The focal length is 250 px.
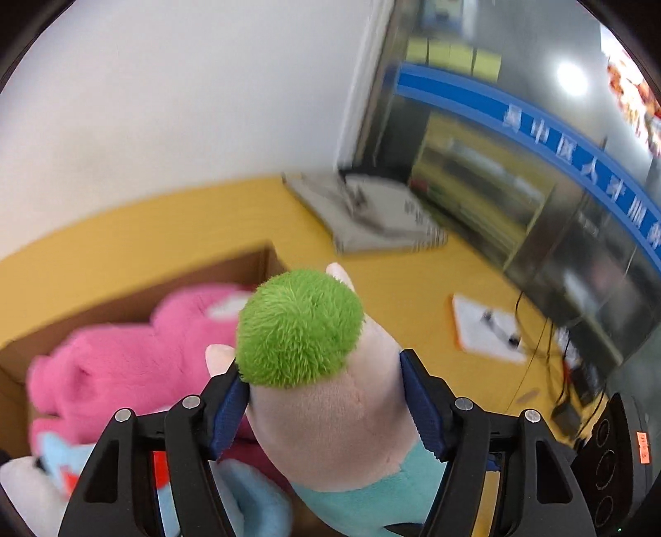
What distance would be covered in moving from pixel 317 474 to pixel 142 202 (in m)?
0.642

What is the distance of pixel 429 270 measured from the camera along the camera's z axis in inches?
18.88

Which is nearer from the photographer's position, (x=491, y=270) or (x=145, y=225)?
(x=145, y=225)

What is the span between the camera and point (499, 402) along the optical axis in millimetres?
277

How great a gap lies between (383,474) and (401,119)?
88.6 cm

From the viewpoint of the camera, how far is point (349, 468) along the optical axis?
0.092 m

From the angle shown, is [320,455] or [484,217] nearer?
[320,455]

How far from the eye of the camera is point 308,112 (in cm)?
62.0

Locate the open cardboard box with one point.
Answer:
(186, 281)

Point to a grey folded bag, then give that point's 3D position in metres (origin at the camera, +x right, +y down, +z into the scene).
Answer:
(372,215), at (0.090, -0.135, 0.492)

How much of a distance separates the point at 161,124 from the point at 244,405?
0.642 m

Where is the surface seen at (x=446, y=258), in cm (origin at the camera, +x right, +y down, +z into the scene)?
(27.0, -5.4, 53.3)

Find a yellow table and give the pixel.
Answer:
(413, 289)

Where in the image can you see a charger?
(566, 409)

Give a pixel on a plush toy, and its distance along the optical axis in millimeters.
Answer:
(298, 326), 86 millimeters

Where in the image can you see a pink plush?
(124, 364)

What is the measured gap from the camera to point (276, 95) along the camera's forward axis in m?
0.533

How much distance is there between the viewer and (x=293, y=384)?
0.086 meters

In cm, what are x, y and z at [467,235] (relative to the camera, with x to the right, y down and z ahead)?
(39.7, -13.4, 63.8)

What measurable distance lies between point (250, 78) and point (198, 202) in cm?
34.3

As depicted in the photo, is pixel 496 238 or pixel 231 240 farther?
pixel 496 238

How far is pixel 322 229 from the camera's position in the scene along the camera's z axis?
0.507m

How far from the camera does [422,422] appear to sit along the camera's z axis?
7.7 cm
